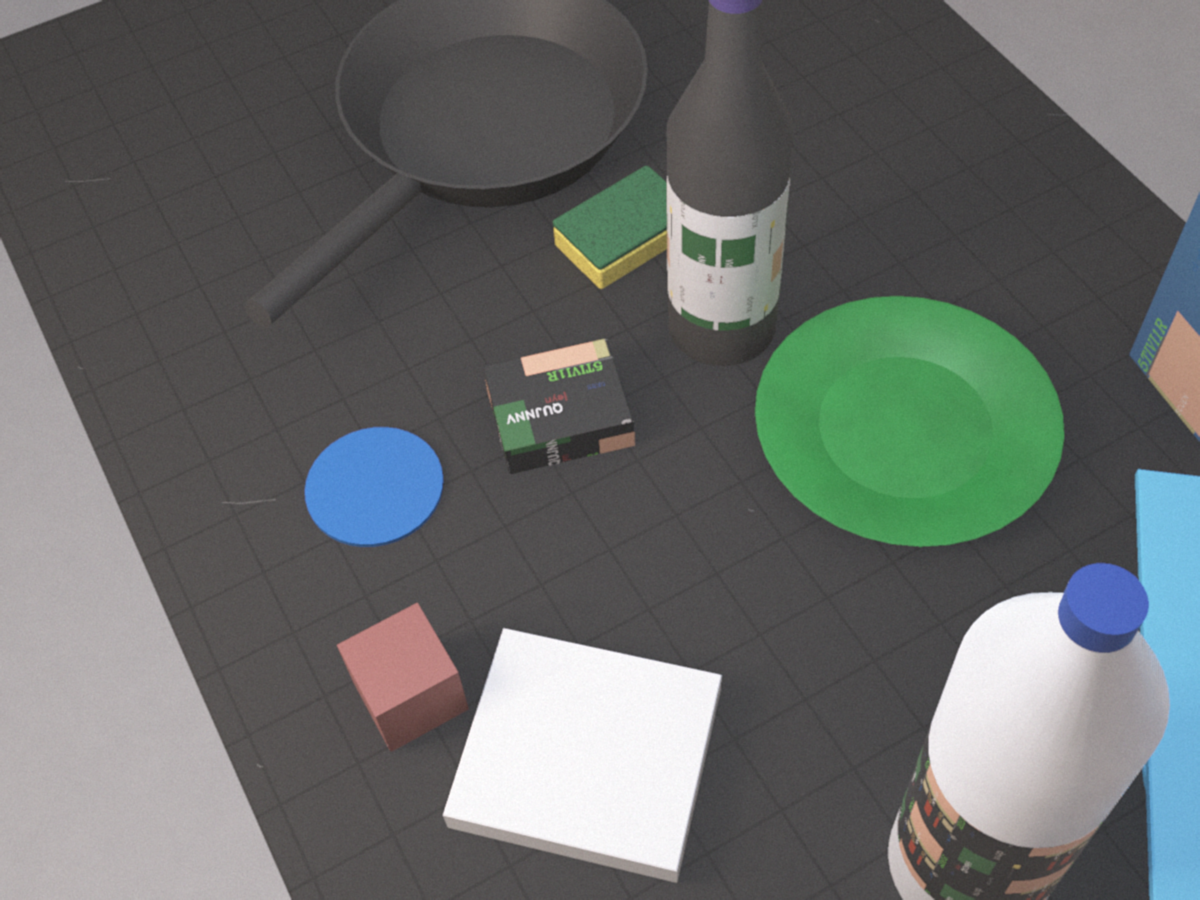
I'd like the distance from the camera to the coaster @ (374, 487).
94.8 cm

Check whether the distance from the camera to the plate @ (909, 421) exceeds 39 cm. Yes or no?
yes

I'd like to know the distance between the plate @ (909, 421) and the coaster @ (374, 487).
35.8 cm

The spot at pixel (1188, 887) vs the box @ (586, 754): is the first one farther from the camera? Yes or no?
no

